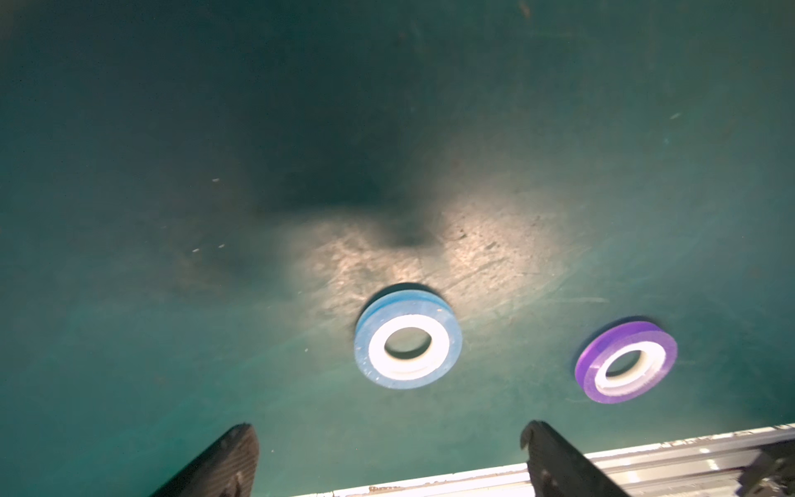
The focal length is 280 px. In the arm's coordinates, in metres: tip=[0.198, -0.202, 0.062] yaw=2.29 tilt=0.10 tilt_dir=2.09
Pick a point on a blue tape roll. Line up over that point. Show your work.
Blue tape roll: pixel (401, 309)
Going straight down, the gripper lands at: (384, 327)
Error right in the image ≈ 0.008 m
Error up in the image ≈ 0.009 m
Image right, in the arm's axes = (cos(yaw), sin(yaw)) = (cos(2.29), sin(2.29)) = (-0.659, 0.752)
Image up, in the arm's axes = (-sin(yaw), cos(yaw)) = (-0.752, -0.659)
Move = error right · image right + error up · image up = 0.008 · (-0.659, 0.752) + 0.009 · (-0.752, -0.659) = (-0.012, 0.000) m
Target = tip + move = (0.198, -0.202) + (-0.012, 0.000) = (0.186, -0.202) m
Distance to move = √((-0.012)² + 0.000²) = 0.012 m
Lined up to begin with (within 0.02 m)? 0.012 < 0.02, so yes
